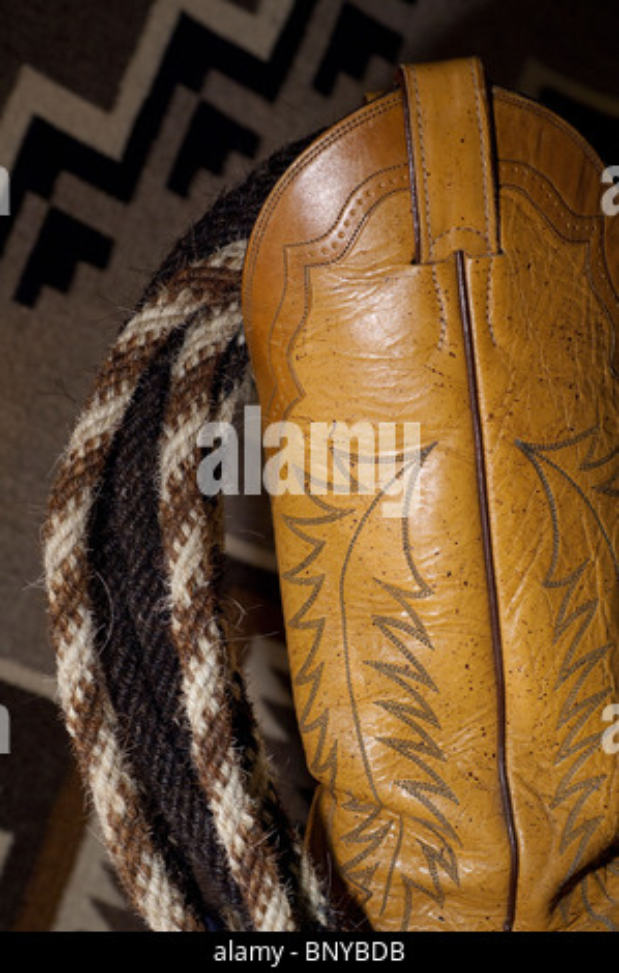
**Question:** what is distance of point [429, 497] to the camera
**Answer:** 0.518 m

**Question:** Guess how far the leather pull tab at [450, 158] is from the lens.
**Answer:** 0.497 m

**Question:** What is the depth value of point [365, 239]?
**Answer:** 0.505 m

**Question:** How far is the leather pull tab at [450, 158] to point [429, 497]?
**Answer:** 0.129 m

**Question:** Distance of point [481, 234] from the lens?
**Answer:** 0.503 m

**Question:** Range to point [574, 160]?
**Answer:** 0.518 m

